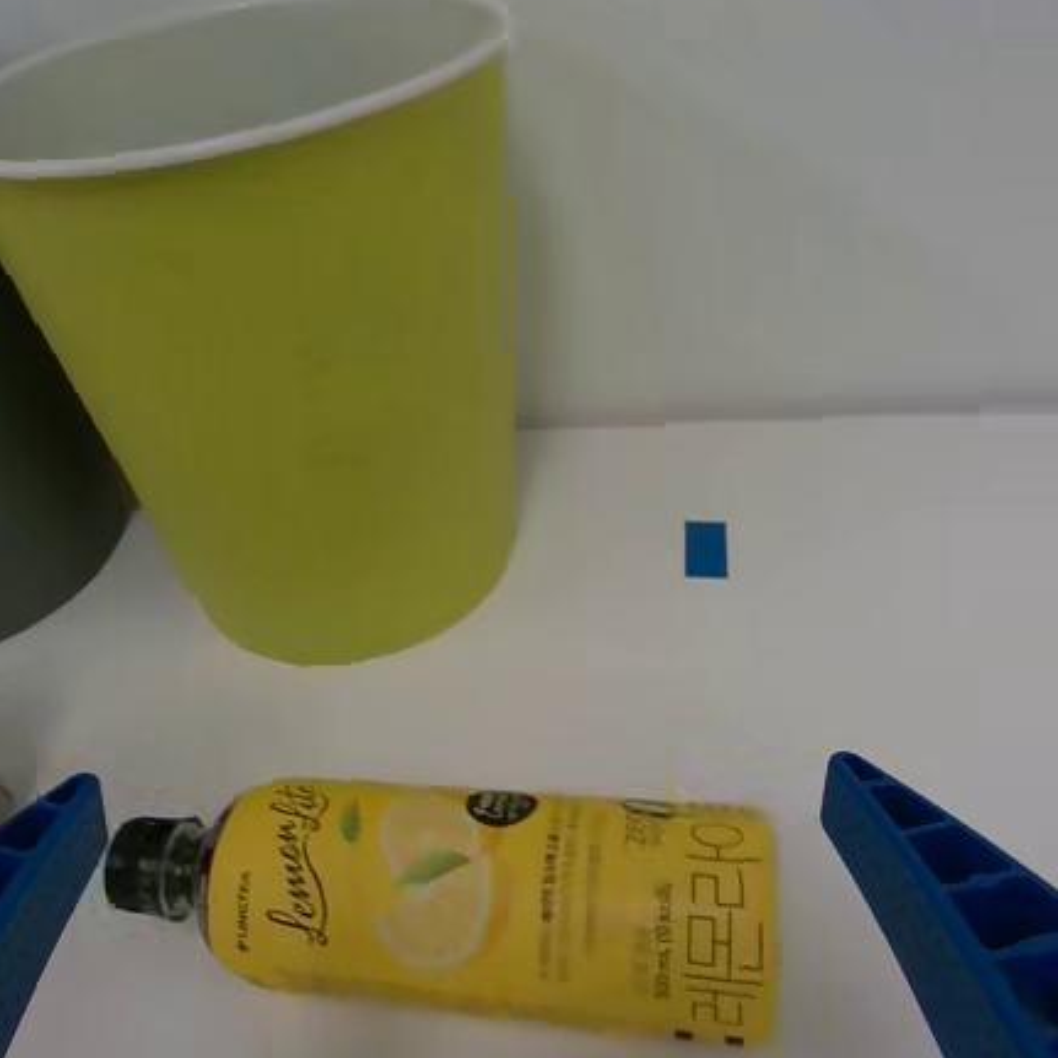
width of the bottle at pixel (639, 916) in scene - 6 centimeters
